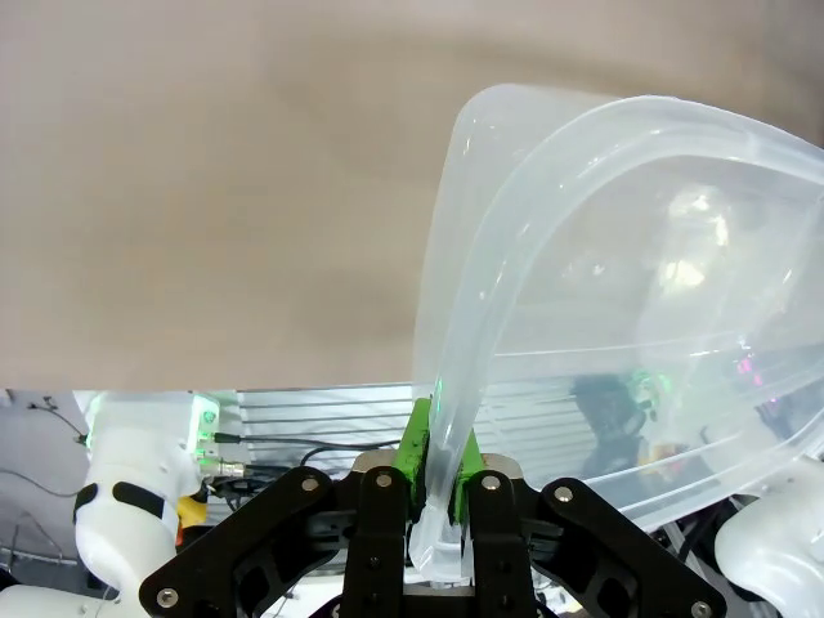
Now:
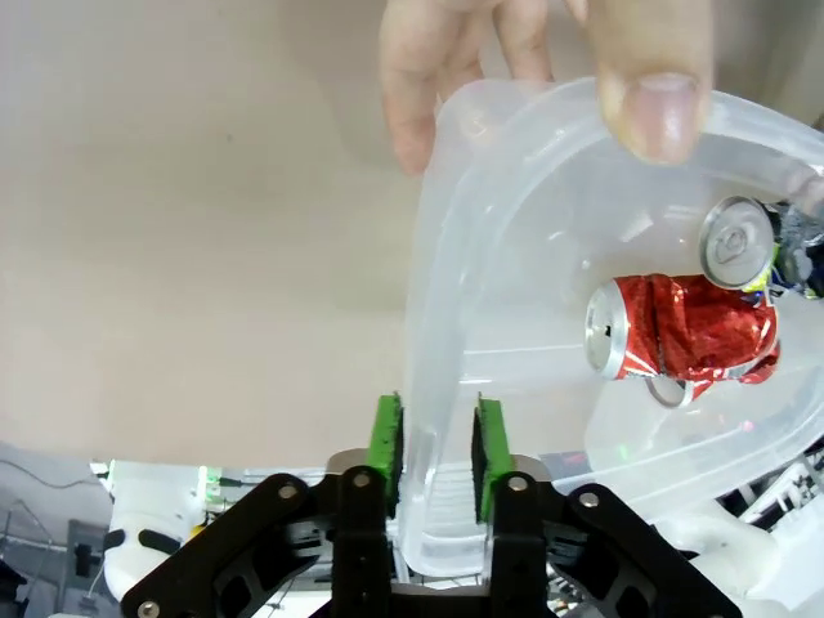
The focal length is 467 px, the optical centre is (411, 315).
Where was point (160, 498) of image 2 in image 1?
[142, 449]
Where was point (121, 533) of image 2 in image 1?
[94, 487]
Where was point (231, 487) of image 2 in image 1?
[228, 444]
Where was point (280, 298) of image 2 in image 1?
[274, 128]
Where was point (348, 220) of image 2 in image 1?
[354, 28]
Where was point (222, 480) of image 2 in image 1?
[217, 436]
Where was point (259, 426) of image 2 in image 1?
[251, 322]
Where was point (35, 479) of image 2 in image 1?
[41, 488]
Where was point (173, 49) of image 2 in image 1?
out of view
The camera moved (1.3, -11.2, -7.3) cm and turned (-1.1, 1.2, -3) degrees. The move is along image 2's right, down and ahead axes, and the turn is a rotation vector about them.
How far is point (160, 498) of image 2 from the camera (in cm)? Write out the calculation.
Match in image 1: (142, 449)
Lens distortion: too large to triangulate
Depth by eye ≈ 50.1 cm
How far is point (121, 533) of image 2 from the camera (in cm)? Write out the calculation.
Match in image 1: (94, 487)
Lens distortion: too large to triangulate
Depth by eye ≈ 44.3 cm
